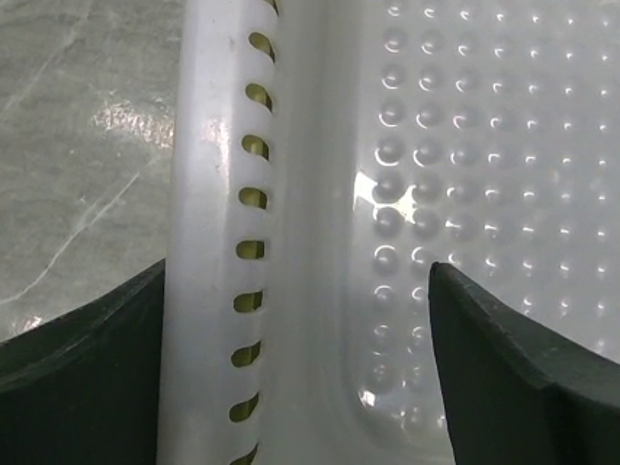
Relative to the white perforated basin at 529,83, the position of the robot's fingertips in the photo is lower.
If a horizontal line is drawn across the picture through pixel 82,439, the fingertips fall above it.
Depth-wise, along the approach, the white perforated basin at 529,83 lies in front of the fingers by 128 millimeters.
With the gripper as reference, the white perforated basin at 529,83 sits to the right.
